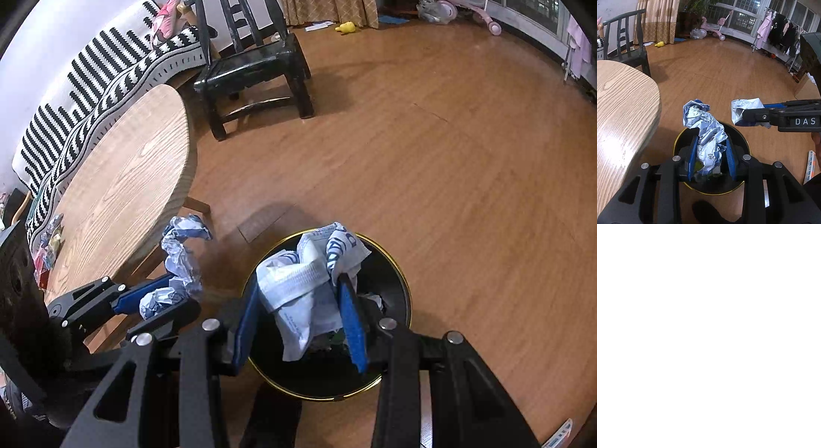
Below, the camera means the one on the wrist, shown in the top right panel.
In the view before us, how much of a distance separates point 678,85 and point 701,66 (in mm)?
383

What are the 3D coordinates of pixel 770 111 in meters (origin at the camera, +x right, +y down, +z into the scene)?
(0.070, -0.001, 0.106)

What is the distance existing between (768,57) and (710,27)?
1.571m

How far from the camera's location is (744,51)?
1.747 metres

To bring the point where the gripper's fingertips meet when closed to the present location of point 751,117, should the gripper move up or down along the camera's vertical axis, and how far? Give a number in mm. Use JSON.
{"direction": "up", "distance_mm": 26}

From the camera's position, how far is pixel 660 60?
993 mm

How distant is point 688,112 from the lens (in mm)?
121

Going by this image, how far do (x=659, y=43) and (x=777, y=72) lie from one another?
202.6 centimetres

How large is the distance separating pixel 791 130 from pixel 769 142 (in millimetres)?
668

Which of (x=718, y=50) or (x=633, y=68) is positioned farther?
(x=718, y=50)

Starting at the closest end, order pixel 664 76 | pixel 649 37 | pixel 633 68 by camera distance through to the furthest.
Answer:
pixel 633 68 < pixel 664 76 < pixel 649 37

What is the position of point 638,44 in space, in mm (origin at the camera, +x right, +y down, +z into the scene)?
(-1312, -1245, 1319)

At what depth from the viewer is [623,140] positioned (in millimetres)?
89

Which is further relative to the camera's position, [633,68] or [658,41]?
[658,41]

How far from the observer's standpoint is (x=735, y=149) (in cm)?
9.1

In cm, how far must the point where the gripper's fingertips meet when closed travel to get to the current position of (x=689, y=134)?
23.7

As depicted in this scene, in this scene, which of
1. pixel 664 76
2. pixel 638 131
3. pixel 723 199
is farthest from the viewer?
pixel 664 76

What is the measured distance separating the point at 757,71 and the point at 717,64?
0.588 m

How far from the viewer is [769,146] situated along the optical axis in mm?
597

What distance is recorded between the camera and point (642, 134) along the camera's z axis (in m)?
0.101

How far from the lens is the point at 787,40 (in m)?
1.454

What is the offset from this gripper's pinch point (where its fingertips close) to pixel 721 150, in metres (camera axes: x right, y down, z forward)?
(0.012, 0.006, -0.027)

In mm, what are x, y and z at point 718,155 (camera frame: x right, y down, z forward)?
(8, 41, 94)

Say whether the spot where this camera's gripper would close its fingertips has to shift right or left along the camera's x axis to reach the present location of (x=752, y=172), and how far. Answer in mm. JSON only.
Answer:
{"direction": "right", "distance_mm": 28}

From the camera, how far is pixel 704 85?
837mm

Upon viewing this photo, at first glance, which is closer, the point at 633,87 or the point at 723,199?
the point at 633,87

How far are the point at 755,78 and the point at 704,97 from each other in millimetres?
749
